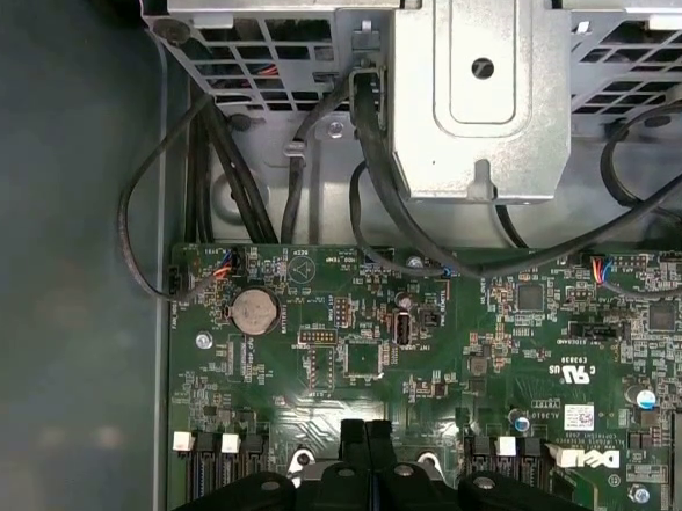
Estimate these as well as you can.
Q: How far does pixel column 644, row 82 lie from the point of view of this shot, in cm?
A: Roughly 17.6 cm from the viewpoint.
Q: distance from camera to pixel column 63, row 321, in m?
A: About 0.137 m.
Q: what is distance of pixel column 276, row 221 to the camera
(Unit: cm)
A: It's about 22.5 cm away.
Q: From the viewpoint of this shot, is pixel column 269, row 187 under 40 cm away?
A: yes
